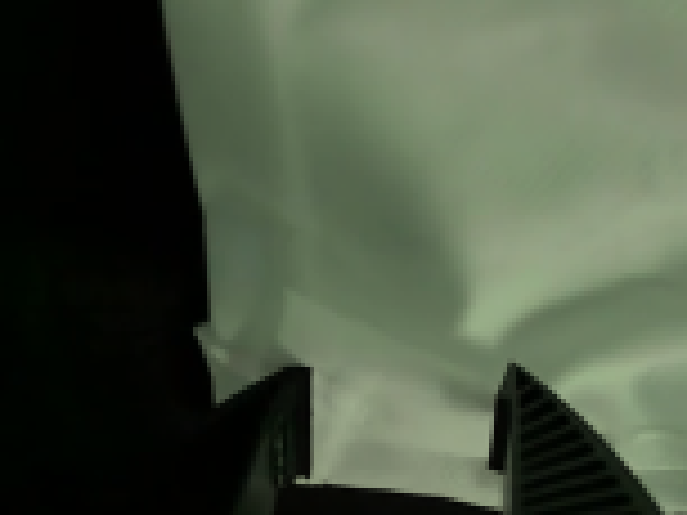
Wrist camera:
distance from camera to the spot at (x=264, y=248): 14.5 cm.
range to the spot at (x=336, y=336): 15.2 cm.
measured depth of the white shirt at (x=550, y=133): 13.2 cm.
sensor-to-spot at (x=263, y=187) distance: 13.9 cm.
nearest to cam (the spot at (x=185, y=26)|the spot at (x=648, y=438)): The spot at (x=185, y=26).
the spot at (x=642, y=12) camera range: 12.2 cm.
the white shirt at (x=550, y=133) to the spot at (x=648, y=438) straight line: 7.7 cm.
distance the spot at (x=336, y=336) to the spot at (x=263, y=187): 3.5 cm.
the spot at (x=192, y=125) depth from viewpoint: 13.5 cm.
